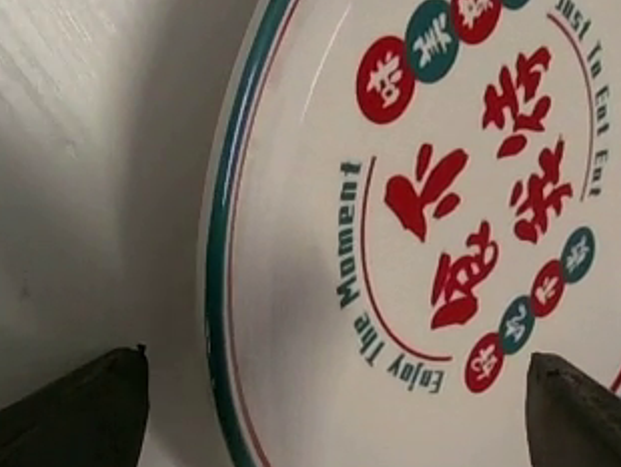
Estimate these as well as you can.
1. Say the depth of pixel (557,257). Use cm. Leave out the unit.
23.5
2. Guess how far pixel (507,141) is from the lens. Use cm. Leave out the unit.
20.5
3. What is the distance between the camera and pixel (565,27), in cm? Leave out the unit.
20.9
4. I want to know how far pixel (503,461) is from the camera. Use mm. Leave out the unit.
240
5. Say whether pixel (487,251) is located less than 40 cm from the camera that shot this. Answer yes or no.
Yes.
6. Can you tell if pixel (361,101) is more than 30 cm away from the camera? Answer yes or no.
No.
